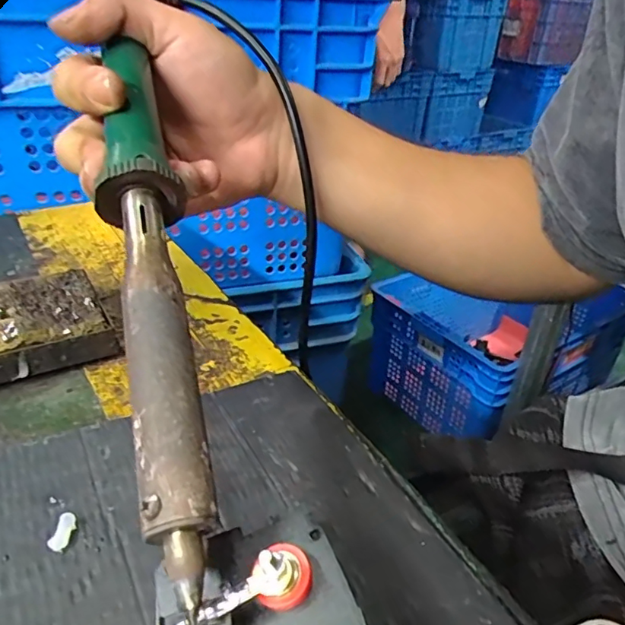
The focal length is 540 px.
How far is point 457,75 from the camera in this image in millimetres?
2368

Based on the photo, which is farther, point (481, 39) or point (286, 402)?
point (481, 39)

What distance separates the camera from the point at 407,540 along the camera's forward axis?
185 mm

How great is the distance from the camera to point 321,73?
0.53 meters

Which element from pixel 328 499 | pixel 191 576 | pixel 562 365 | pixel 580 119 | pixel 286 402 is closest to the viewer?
pixel 191 576

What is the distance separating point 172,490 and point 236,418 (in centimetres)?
9.3

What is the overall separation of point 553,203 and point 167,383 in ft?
0.90

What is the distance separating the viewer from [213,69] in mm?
252

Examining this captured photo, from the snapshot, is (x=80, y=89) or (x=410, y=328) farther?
(x=410, y=328)

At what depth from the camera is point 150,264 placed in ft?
0.59

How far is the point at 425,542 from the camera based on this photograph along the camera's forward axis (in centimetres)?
18.5

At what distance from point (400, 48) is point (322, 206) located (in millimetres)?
958

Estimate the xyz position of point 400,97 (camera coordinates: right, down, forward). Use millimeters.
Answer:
(361, -882, 2219)

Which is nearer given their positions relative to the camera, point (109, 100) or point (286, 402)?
point (109, 100)

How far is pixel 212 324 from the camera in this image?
0.30 meters

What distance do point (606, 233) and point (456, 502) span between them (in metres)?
0.18

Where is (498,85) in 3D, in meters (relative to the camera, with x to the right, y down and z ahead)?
(0.897, -1.095, 2.602)

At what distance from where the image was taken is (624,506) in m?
0.30

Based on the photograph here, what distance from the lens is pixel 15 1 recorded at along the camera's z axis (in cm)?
42.1

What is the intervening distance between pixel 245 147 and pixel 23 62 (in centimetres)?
29.5

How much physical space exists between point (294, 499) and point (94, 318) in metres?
0.14

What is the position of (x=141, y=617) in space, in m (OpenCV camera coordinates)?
(-0.051, 0.091, 0.161)

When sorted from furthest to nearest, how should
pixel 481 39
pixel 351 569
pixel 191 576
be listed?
pixel 481 39, pixel 351 569, pixel 191 576
